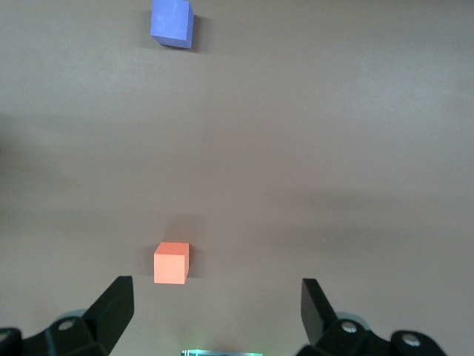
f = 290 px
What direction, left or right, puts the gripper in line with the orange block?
left
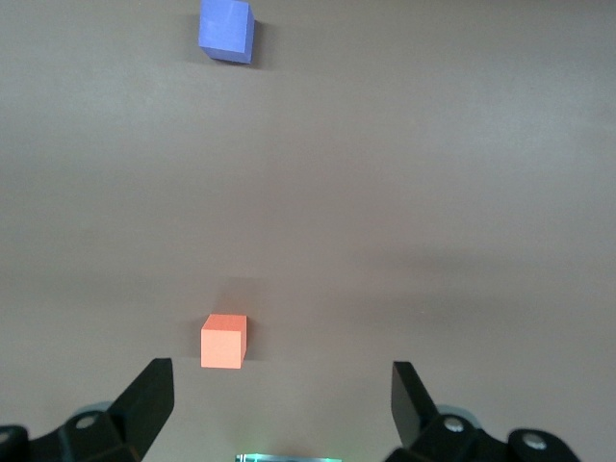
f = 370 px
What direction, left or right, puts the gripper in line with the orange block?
left
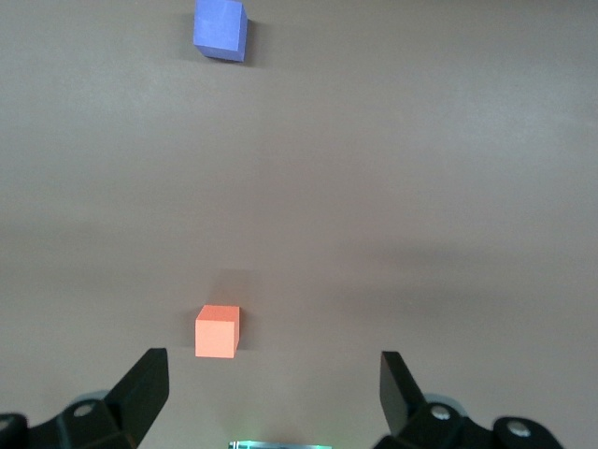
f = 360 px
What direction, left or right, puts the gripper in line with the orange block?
left
